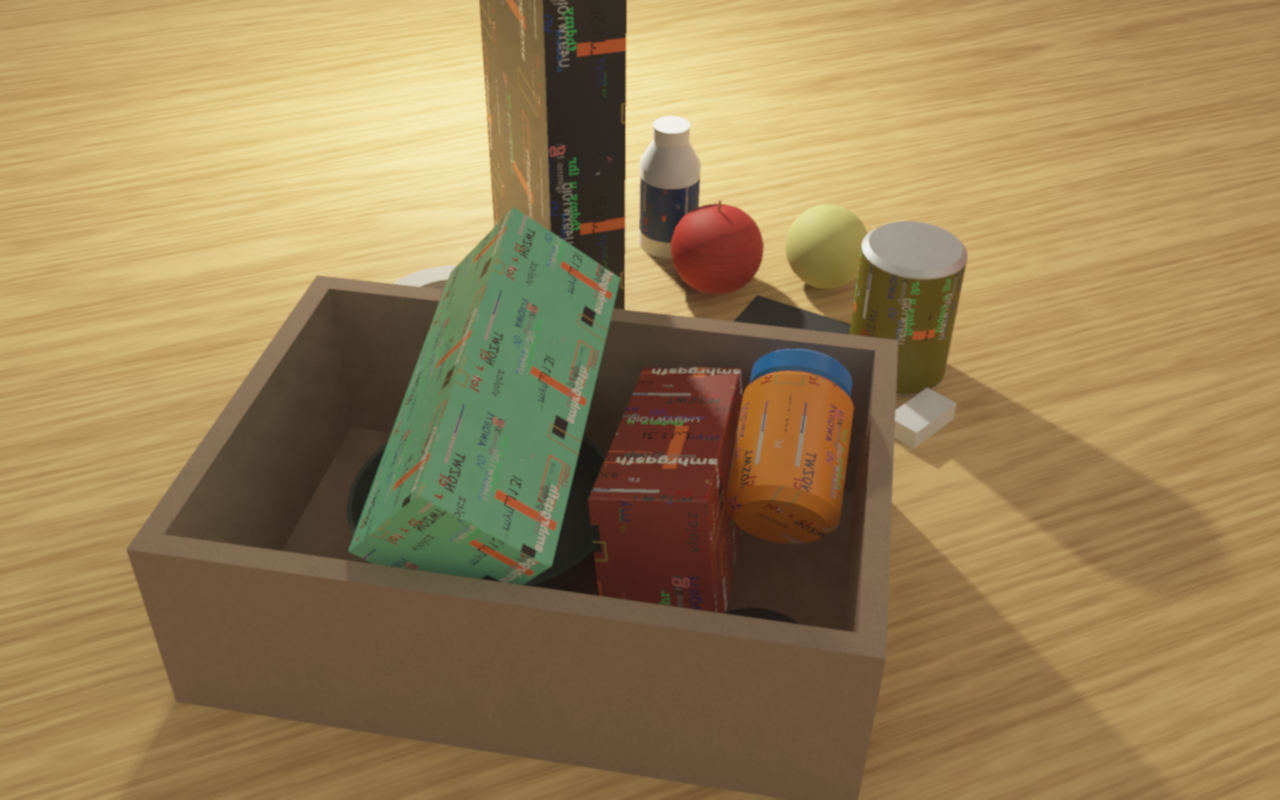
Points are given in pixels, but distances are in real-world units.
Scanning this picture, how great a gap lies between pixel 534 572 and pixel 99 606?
1.027 ft

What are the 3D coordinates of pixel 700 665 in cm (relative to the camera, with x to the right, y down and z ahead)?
(2.9, 12.9, 62.9)

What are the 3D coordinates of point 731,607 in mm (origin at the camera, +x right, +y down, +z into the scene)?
(55, 126, 785)

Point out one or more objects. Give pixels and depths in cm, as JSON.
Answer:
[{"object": "block", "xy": [922, 417], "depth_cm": 91.3}, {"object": "box", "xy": [670, 492], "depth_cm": 67.1}]

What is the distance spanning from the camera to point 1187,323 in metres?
1.035

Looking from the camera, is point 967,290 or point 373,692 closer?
point 373,692

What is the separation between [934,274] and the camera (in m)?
0.888

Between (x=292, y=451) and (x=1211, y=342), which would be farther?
(x=1211, y=342)

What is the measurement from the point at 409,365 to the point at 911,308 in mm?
348

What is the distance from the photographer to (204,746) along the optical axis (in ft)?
2.309

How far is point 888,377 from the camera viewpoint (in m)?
0.774

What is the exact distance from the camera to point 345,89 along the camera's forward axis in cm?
135.5

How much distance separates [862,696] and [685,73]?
0.921 meters

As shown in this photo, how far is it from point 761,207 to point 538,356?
526mm

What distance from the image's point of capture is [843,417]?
733mm

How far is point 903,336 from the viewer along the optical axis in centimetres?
91.8

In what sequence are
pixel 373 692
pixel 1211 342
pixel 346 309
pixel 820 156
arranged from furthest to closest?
pixel 820 156
pixel 1211 342
pixel 346 309
pixel 373 692

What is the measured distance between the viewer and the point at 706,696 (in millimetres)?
643
